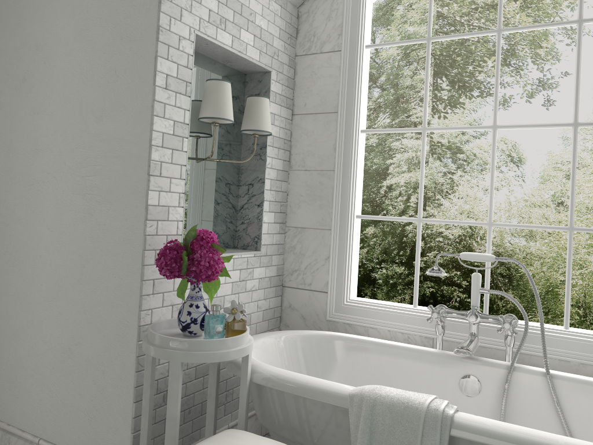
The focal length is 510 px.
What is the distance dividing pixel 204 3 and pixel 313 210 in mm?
1365

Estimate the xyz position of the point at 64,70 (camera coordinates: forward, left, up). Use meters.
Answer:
(2.61, 1.18, 0.66)

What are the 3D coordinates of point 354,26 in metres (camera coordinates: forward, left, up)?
(3.15, -0.36, 1.07)

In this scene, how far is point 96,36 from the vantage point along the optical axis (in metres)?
2.50

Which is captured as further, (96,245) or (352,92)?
(352,92)

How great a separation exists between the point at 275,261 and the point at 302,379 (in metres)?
1.27

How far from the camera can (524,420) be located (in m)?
2.30

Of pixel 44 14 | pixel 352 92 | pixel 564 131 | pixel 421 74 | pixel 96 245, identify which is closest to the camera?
pixel 96 245

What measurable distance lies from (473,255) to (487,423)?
41.0 inches

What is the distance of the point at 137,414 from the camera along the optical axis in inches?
89.4

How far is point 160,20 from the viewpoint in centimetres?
230

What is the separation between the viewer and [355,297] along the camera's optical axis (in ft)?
10.4

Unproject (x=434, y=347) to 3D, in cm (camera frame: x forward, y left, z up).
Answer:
(282, -76, -81)

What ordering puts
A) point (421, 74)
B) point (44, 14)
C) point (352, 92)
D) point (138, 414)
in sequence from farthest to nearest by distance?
1. point (421, 74)
2. point (352, 92)
3. point (44, 14)
4. point (138, 414)

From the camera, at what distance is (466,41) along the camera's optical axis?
7832 millimetres

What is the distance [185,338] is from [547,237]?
21.0 feet

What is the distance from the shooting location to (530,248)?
725 cm

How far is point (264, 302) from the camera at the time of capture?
3134mm

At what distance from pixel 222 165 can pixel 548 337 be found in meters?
1.97

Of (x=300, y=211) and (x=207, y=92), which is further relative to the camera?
(x=300, y=211)

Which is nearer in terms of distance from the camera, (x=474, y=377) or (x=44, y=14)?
(x=474, y=377)

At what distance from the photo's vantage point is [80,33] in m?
2.56

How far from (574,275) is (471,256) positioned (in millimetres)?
5309
